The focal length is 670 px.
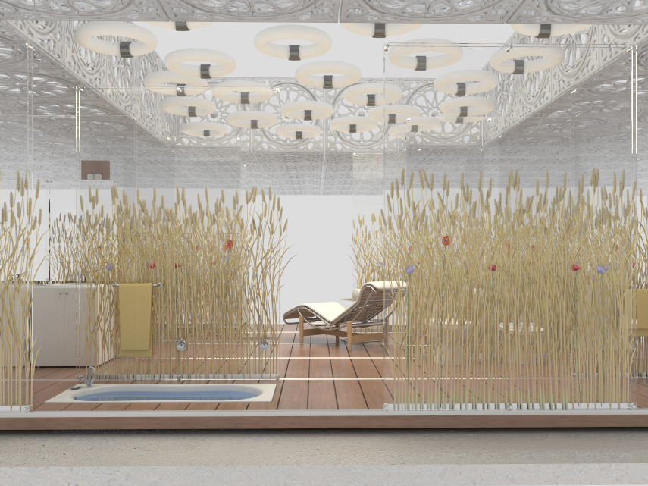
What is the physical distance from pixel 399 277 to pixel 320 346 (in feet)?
12.1

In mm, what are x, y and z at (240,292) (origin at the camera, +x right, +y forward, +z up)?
(-741, 5973, -439)

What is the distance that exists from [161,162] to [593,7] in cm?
370

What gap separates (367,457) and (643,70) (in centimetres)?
440

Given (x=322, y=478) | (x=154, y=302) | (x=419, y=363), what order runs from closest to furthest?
(x=322, y=478) → (x=419, y=363) → (x=154, y=302)

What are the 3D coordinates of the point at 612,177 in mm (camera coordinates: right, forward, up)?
(2049, 4782, 463)

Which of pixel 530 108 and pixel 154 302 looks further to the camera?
pixel 154 302

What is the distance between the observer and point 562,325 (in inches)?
187

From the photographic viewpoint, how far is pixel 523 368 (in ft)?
15.6

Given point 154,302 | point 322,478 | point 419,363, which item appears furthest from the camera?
point 154,302

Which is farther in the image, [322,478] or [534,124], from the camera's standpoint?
[534,124]

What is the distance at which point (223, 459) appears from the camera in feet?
13.6

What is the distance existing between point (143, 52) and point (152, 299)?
2308 millimetres

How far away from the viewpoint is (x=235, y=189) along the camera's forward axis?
19.7 ft

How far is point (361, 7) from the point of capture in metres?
4.62

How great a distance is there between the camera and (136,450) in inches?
171

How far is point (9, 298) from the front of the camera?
15.4ft

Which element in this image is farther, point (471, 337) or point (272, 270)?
point (272, 270)

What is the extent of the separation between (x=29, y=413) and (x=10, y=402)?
0.48 feet

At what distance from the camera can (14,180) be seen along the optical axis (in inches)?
186

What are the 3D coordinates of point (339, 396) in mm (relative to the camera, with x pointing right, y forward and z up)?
(118, 5229, -1203)

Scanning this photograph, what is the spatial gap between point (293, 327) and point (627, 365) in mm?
6300

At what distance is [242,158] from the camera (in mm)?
6000
